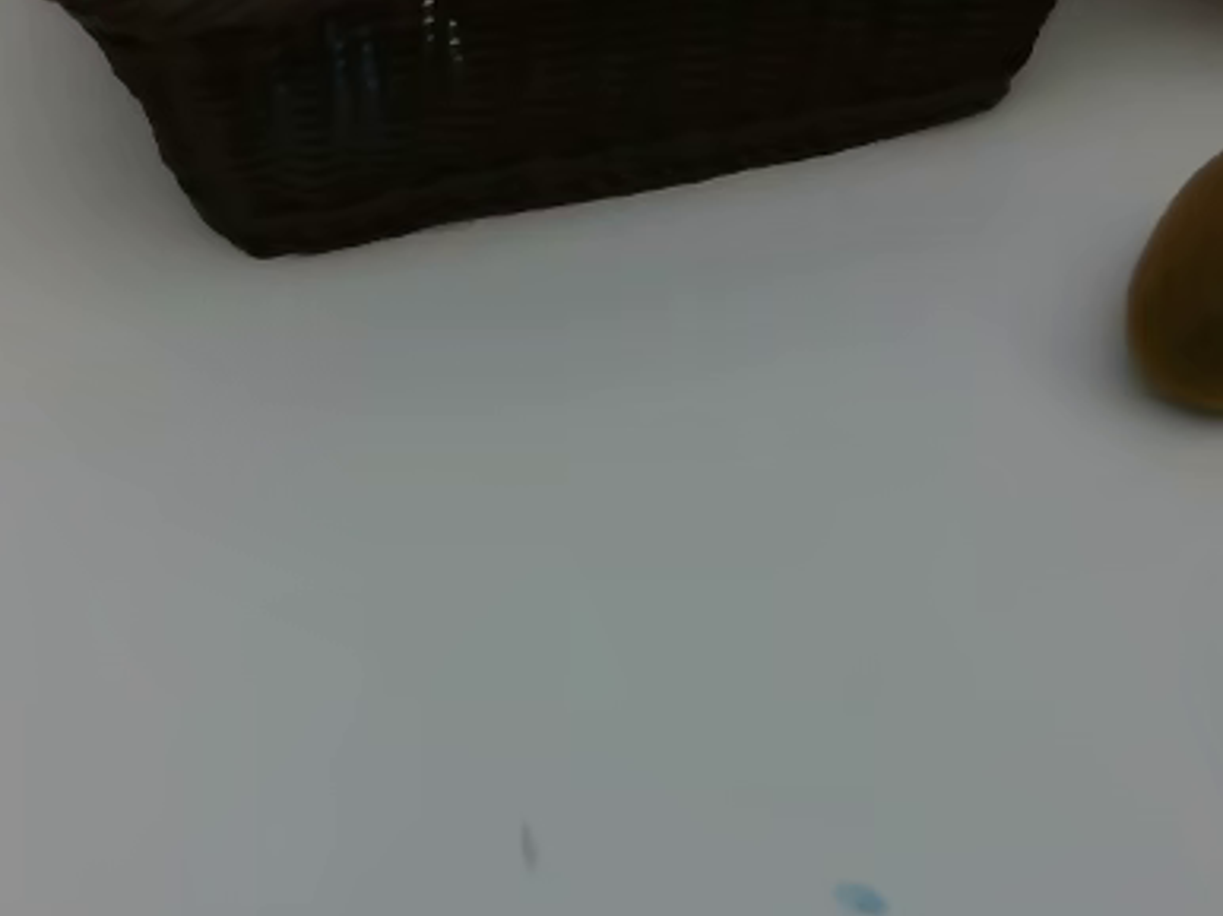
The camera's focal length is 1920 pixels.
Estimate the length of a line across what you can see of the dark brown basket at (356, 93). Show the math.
Real span ~ 24.3 cm
Edge pixels: (118, 72), (1012, 72)
Span in pixels = 1012 - 118 = 894 px
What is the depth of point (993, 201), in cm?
54.6
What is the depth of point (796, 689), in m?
0.441
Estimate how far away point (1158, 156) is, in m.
0.560
